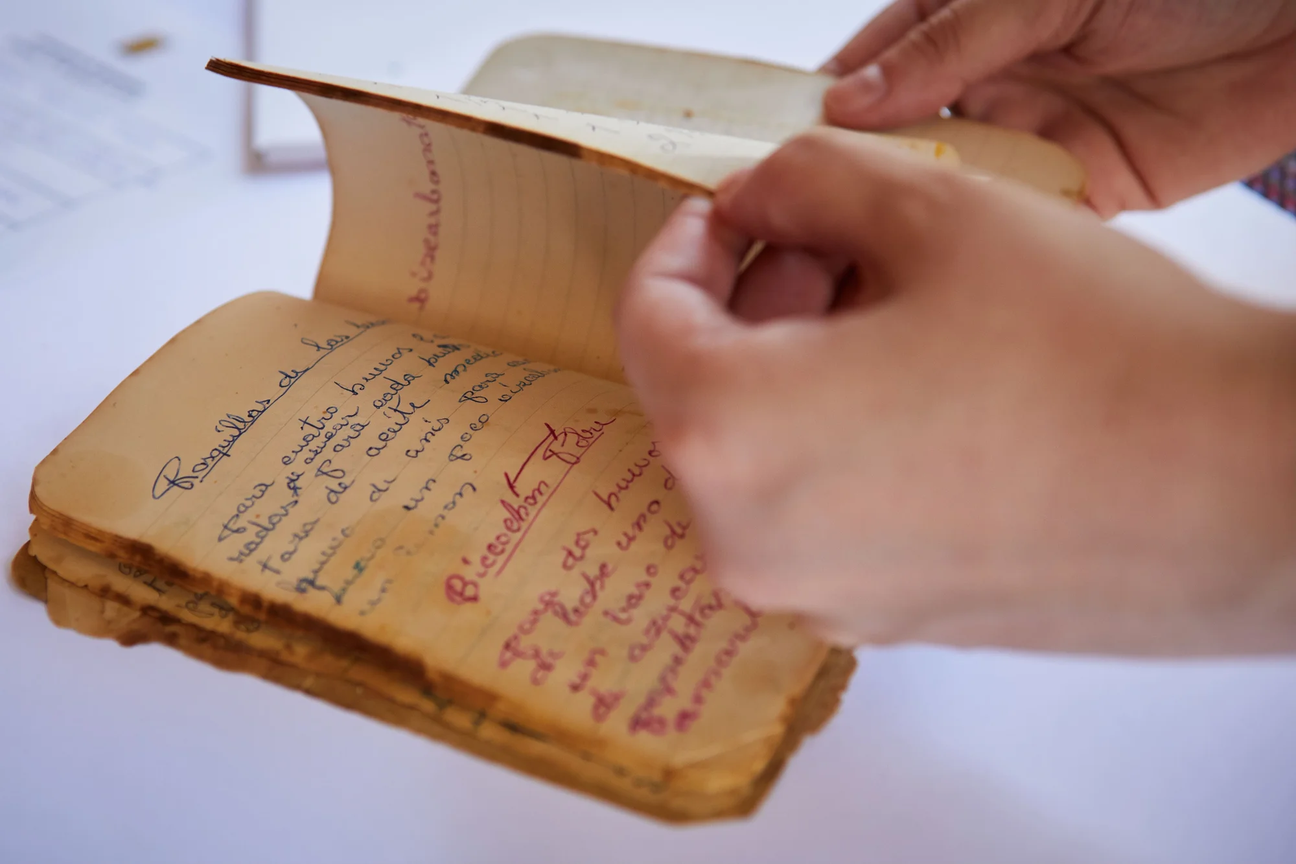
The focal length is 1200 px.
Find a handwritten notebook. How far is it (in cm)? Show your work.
Location: (464, 443)
Opposite edges: (316, 691), (689, 61)
Size in the image = sqrt((689 - 316)^2 + (691 - 61)^2) = 732 px
Real size: about 13.7 cm
Depth = focal length * real size / size in the image = 1200 * 13.7 / 732 = 22.5 cm
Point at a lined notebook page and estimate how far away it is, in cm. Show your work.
Location: (434, 527)
Opposite edges: (116, 391), (803, 689)
Size in the image = sqrt((803 - 116)^2 + (689 - 391)^2) = 749 px
Real size: about 13.7 cm
Depth = focal length * real size / size in the image = 1200 * 13.7 / 749 = 21.9 cm
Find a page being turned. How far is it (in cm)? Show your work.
Location: (499, 212)
Opposite edges: (214, 67), (950, 155)
Size in the image = sqrt((950 - 214)^2 + (155 - 67)^2) = 741 px
Real size: about 15.7 cm
Depth = focal length * real size / size in the image = 1200 * 15.7 / 741 = 25.4 cm
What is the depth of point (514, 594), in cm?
21.2
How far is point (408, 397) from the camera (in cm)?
24.1
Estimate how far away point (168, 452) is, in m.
0.23
